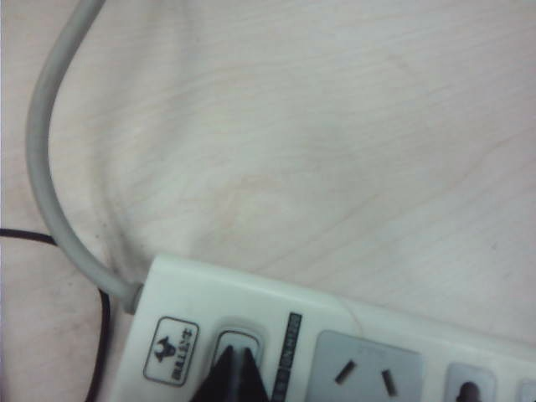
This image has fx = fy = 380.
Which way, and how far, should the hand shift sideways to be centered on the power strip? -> 2.3cm right
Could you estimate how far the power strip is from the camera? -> 10.9cm
